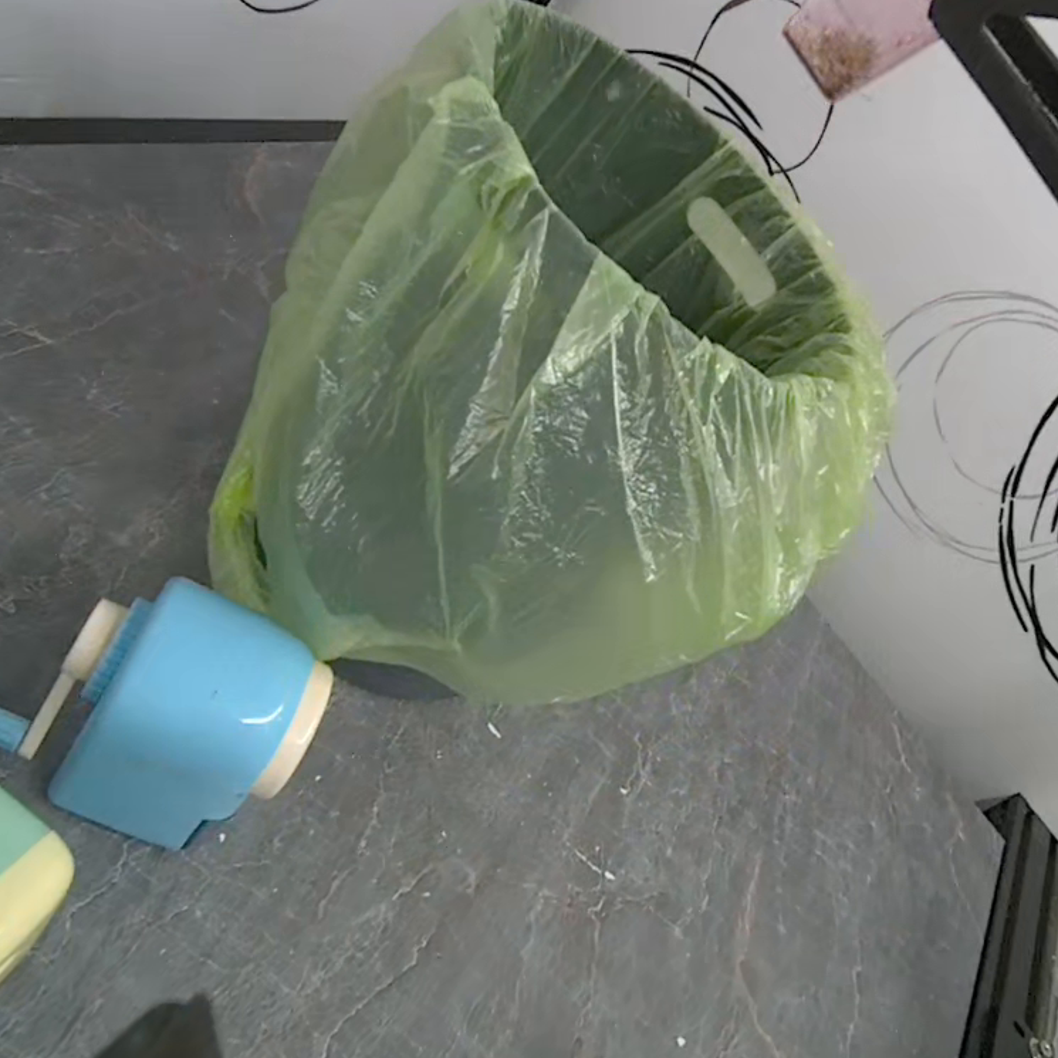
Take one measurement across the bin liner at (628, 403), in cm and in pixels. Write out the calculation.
Real span ≈ 22.4 cm
Edges: (284, 280), (868, 490)
Span in pixels = √((868 - 284)² + (490 - 280)²) = 621 px
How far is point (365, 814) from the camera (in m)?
0.415
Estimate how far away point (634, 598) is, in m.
0.319
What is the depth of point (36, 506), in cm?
39.7
